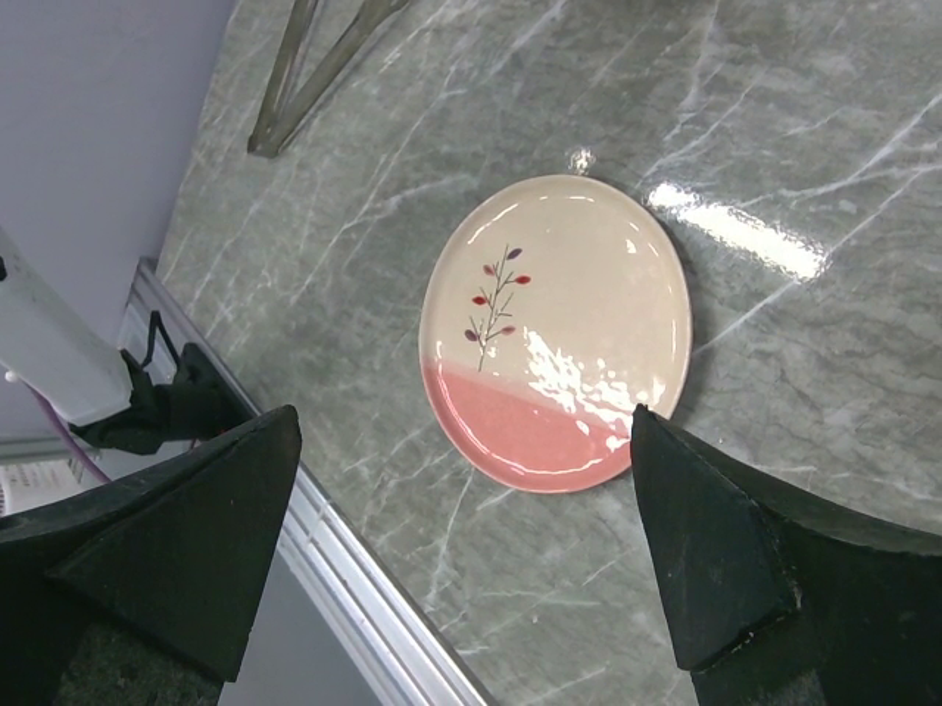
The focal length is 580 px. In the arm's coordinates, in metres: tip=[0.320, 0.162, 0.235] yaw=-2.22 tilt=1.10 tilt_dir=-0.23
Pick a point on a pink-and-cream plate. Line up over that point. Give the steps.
Pink-and-cream plate: at (554, 327)
Going straight down, the gripper lands at: (722, 406)
Offset right in the picture ≈ -0.103 m
Offset up in the picture ≈ 0.051 m
Picture right, in the arm's axes = (cos(yaw), sin(yaw)) = (cos(-2.22), sin(-2.22)) = (-0.605, -0.797)
Picture up, in the arm's axes = (-sin(yaw), cos(yaw)) = (0.797, -0.605)
Move = offset right · picture right + offset up · picture up = -0.103 · (-0.605, -0.797) + 0.051 · (0.797, -0.605) = (0.103, 0.051) m
Target = tip + move = (0.320, 0.162) + (0.103, 0.051) = (0.423, 0.213) m
Distance to move = √(0.103² + 0.051²) = 0.115 m
Lined up to begin with (within 0.02 m)? 0.115 ≥ 0.02, so no
